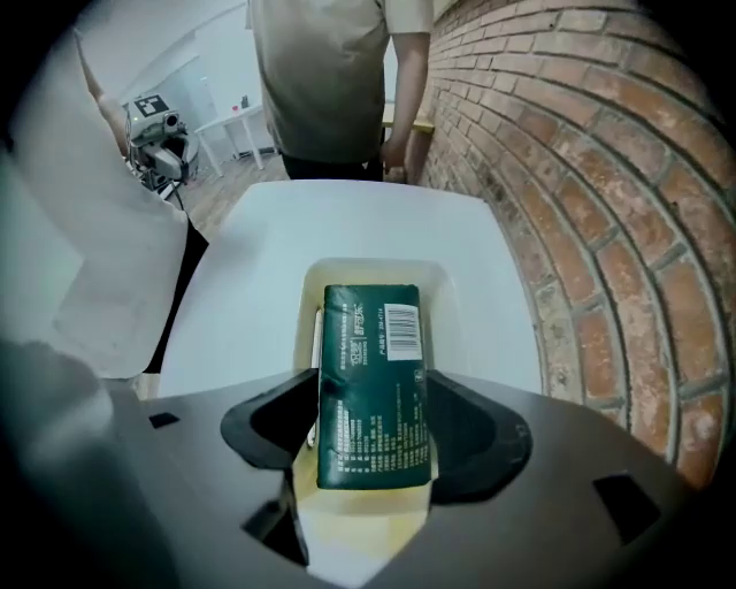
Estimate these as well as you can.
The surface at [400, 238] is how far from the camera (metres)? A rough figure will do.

About 0.28 m.

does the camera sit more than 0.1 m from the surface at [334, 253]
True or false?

true

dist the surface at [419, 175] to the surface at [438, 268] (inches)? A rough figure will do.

It comes to 43 in.

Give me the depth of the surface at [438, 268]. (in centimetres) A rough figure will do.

It's 25 cm away.

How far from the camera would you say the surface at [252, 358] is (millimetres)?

Close to 190 mm.

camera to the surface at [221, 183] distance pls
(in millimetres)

Somewhere near 1743 mm.

